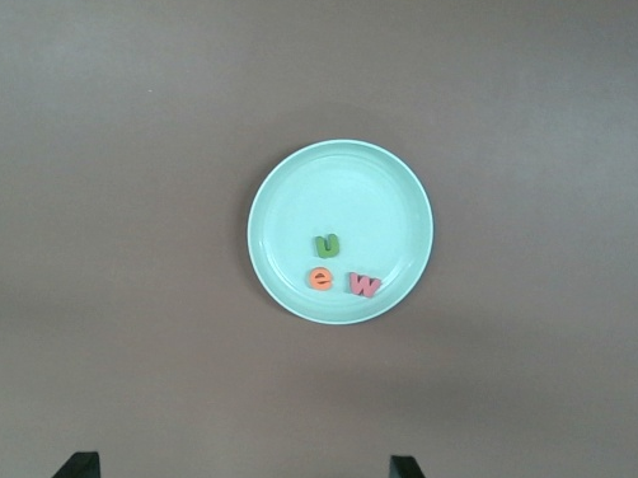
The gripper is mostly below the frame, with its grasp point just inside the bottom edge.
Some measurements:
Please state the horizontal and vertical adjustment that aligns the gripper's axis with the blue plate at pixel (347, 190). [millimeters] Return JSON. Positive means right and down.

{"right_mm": 85, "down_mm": -122}

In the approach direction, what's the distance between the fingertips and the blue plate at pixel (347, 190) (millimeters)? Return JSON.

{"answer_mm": 380}

